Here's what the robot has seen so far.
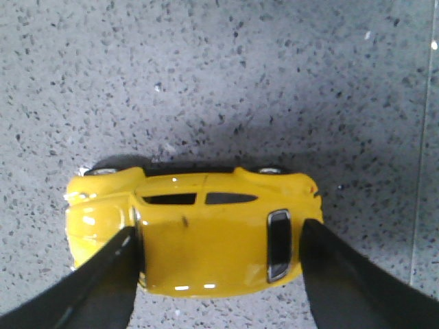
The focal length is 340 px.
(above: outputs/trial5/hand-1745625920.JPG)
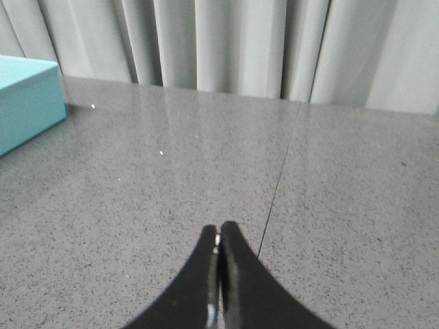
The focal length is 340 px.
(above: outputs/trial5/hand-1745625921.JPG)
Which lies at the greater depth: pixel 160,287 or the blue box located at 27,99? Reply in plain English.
Looks like the blue box located at 27,99.
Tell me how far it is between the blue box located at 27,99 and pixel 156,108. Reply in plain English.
Looks like 22.1cm.
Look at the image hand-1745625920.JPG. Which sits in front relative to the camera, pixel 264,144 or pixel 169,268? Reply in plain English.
That would be pixel 169,268.
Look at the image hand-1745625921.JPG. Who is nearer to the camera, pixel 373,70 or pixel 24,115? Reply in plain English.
Pixel 24,115.
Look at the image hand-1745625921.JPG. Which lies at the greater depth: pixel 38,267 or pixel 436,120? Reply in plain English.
Pixel 436,120 is further.
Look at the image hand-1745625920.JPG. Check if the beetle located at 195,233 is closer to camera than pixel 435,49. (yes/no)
yes
